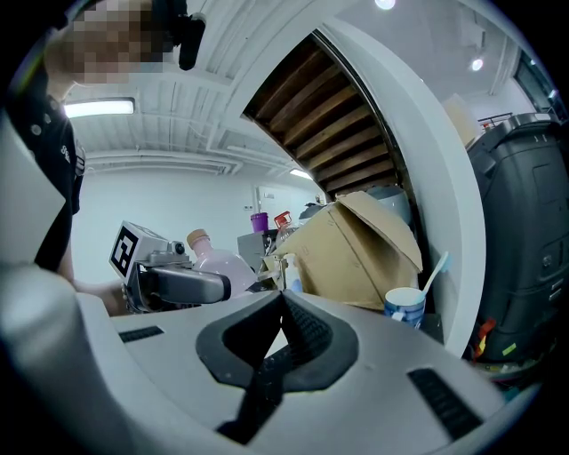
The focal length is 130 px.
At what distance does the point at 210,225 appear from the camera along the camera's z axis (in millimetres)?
2253

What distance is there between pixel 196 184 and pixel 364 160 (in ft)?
9.214

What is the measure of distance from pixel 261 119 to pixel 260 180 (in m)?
1.635

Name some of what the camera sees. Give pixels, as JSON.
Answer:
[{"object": "bottle", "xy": [221, 267]}]

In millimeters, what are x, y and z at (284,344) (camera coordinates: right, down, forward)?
(2, 266, 241)

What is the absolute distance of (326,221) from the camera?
1.118 ft

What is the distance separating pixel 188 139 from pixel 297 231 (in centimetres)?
259.6

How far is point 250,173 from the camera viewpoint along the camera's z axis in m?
2.974

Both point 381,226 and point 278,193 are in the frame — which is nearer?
point 381,226

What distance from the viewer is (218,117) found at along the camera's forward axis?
1.327 meters

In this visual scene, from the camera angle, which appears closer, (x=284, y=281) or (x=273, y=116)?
(x=284, y=281)

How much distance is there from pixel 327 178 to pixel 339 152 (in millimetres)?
543

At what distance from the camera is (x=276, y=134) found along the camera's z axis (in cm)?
174.3

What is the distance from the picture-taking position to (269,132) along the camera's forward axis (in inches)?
65.70

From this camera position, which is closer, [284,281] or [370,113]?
[284,281]

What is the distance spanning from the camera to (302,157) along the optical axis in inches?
77.74

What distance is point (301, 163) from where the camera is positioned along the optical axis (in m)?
2.035

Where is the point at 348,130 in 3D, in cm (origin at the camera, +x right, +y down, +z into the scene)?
(80.5, -119.5, 139.3)
